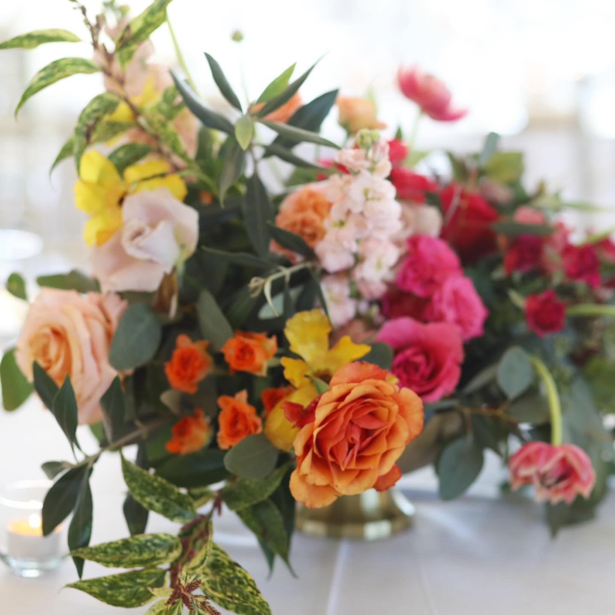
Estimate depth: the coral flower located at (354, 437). Roughly 0.606 m.
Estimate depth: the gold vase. Roughly 0.918 m.
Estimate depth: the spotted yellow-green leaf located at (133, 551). Roughly 0.673 m.
